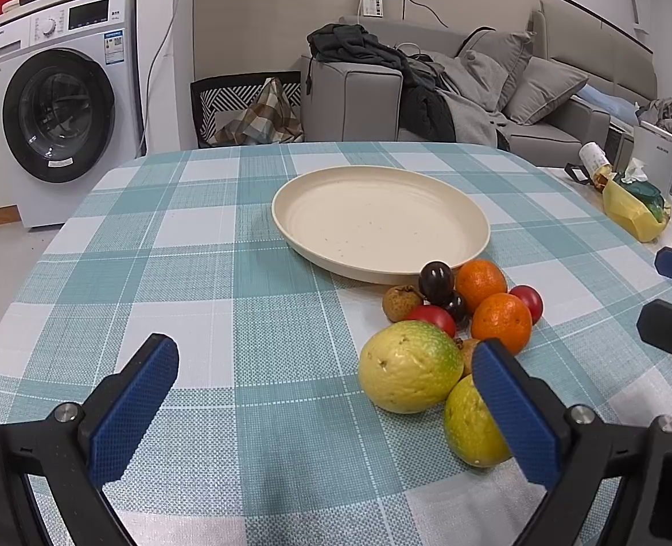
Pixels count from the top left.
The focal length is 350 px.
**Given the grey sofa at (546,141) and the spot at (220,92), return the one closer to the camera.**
the grey sofa at (546,141)

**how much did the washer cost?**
Can't tell from the photo.

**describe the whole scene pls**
A table with a teal and white checked cloth has a round cream plate on it and a cluster of mixed fruit in front of the plate. Dark gripper fingers with blue pads reach in from the bottom of the frame. Behind the table are a front-loading washer on the left and a grey sofa with clothes and cushions on it.

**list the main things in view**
Table with checked cloth, plate, assorted fruit, gripper fingers, washing machine, sofa, cushions, clothes

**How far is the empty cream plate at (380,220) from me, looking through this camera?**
33.5 centimeters

